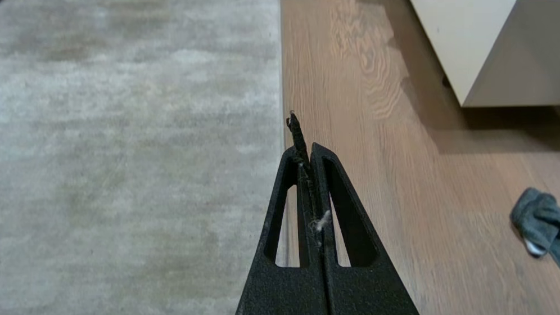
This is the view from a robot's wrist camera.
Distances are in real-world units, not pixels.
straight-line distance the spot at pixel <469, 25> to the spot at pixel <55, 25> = 1.444 m
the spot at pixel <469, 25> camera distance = 0.927 m
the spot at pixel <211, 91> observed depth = 1.174 m
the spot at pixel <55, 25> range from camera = 1.427 m
